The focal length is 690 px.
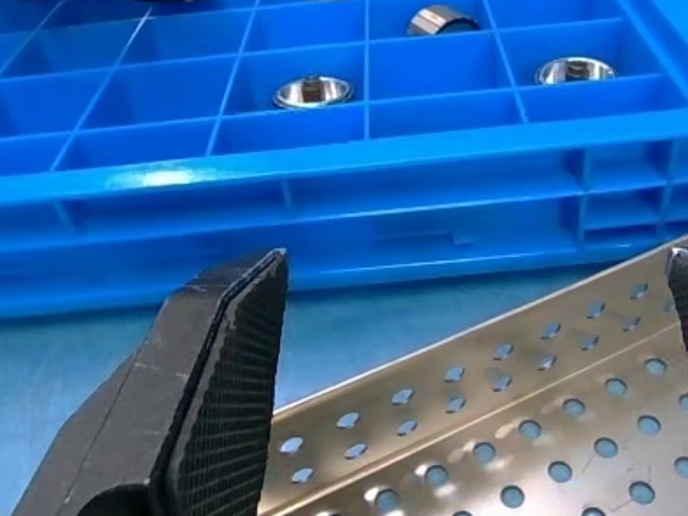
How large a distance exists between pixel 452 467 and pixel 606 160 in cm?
9.6

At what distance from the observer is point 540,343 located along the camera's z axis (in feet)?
0.599

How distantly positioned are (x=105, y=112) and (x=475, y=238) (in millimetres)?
165

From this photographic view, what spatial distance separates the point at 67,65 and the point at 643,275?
28.3 centimetres

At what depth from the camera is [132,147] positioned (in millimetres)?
257

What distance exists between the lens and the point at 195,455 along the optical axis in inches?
2.60

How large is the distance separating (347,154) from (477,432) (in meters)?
0.085

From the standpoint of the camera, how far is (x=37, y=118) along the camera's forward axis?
30.3 centimetres

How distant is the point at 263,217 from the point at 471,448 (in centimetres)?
8.7

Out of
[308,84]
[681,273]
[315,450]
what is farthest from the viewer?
[308,84]

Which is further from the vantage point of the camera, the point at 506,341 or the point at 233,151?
the point at 233,151

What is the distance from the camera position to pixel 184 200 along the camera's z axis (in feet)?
0.662

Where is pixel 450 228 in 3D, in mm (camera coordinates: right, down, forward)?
(33, -9, 209)

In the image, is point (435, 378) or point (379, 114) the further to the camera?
point (379, 114)

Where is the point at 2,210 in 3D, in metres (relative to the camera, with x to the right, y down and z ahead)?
(-0.096, -0.014, 0.201)

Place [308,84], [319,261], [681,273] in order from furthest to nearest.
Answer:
[308,84] > [319,261] > [681,273]

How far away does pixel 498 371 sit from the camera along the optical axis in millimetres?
182

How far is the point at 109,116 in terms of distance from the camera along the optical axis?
287 millimetres

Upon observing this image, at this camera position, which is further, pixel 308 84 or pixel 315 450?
pixel 308 84

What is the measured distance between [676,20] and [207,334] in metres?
0.229

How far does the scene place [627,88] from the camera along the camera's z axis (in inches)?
9.36

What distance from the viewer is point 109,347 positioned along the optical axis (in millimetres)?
225

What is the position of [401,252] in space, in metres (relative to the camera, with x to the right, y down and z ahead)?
(0.018, -0.002, 0.215)
